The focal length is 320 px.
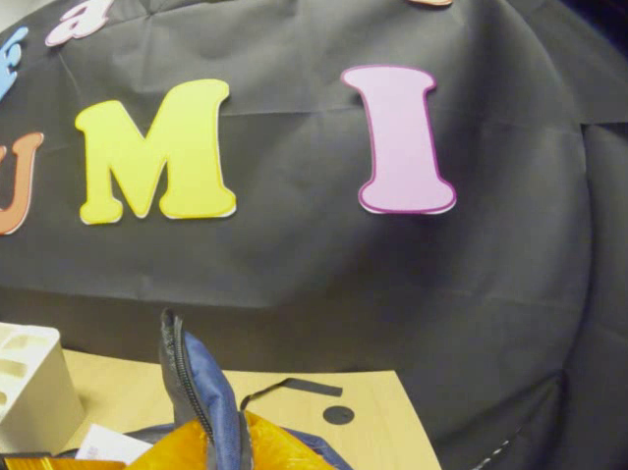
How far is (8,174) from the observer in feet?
1.863

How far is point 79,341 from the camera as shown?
0.583 metres

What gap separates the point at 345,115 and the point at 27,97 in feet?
2.744

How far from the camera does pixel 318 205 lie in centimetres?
53.7

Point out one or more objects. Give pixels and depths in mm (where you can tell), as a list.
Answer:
- cream bookshelf (26,385): 233 mm
- white book (109,443)

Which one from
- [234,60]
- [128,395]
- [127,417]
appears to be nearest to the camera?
[127,417]

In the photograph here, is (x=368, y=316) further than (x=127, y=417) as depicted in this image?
Yes

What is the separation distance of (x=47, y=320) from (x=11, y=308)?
0.162 meters

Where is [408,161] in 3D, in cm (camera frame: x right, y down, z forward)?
(16.0, -14.1, 51.3)

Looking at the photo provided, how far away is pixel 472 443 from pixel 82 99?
1.290 m

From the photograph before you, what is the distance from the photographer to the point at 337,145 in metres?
0.529

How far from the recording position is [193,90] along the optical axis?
546mm

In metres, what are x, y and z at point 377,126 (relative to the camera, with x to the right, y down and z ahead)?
(0.116, -0.208, 0.514)

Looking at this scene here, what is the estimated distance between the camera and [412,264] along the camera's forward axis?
1.789ft

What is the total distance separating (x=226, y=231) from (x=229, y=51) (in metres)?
0.421

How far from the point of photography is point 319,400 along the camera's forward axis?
0.520m

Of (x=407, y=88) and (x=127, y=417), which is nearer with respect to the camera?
(x=127, y=417)

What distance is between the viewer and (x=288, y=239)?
0.546m
